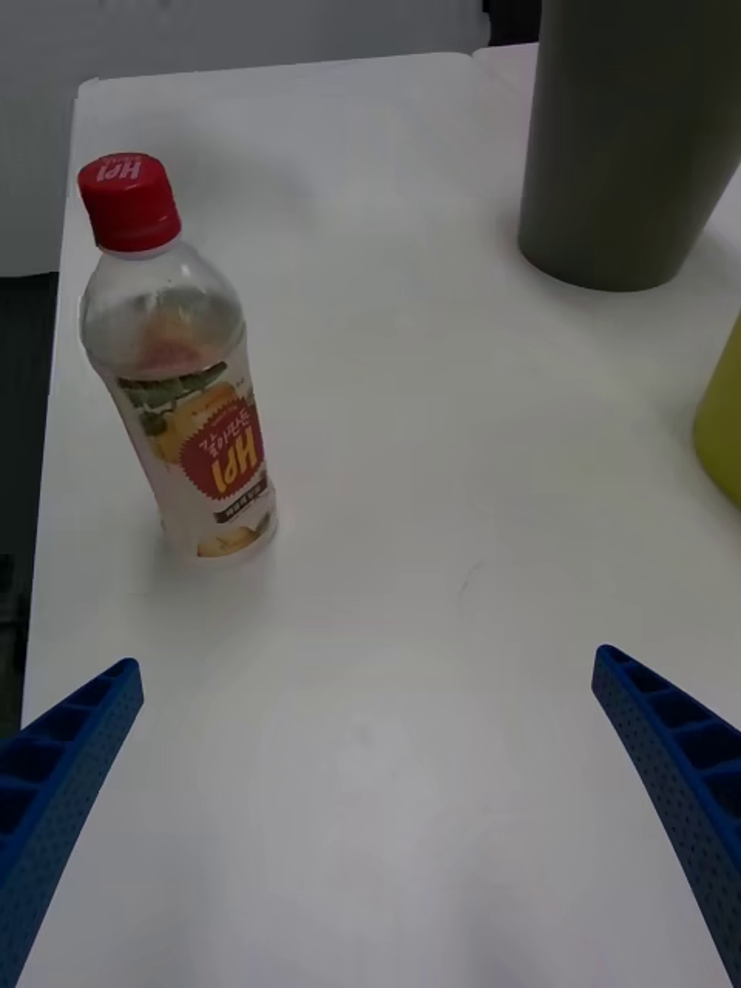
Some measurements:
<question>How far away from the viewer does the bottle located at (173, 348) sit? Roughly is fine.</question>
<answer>~0.24m</answer>
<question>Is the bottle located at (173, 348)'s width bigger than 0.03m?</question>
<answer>yes</answer>
